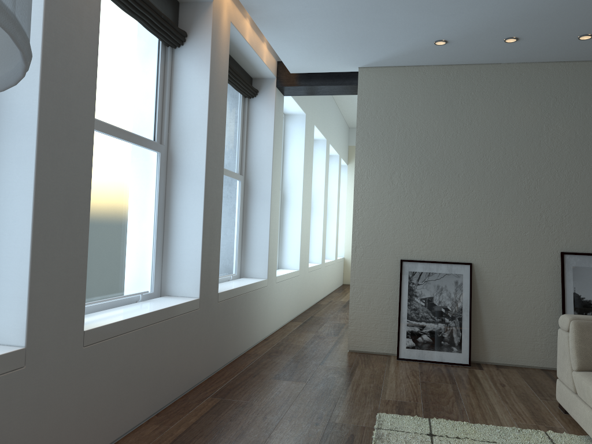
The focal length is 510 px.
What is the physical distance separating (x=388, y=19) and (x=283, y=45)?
1.11 meters

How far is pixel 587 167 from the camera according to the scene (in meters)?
4.93

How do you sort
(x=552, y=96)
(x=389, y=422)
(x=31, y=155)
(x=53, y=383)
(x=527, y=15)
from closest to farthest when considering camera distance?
(x=31, y=155)
(x=53, y=383)
(x=389, y=422)
(x=527, y=15)
(x=552, y=96)

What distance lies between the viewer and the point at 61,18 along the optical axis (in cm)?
229

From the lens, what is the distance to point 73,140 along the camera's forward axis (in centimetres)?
241

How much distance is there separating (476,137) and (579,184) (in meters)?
1.06

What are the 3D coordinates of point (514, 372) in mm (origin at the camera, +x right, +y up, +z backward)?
(2037, -1402, -4772)

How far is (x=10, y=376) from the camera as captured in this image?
207cm

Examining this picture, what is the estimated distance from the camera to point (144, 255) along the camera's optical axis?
12.4 feet

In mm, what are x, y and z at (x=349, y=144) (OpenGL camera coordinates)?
(1351, 1949, -12949)

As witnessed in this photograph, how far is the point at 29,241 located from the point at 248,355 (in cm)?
317

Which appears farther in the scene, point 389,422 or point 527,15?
point 527,15

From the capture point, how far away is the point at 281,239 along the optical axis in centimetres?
767

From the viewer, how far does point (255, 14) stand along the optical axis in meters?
4.22

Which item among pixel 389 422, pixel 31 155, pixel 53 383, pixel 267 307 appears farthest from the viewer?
pixel 267 307

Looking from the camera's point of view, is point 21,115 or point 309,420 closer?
point 21,115

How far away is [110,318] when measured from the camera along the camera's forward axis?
290 cm

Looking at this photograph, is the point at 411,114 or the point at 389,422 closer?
the point at 389,422

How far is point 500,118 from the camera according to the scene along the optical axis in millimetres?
5115

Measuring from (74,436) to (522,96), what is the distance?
15.7 feet

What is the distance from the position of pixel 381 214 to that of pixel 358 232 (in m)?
0.30

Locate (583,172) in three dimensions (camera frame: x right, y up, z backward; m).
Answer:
(2.77, 0.48, -4.94)

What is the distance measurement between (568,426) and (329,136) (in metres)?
7.31
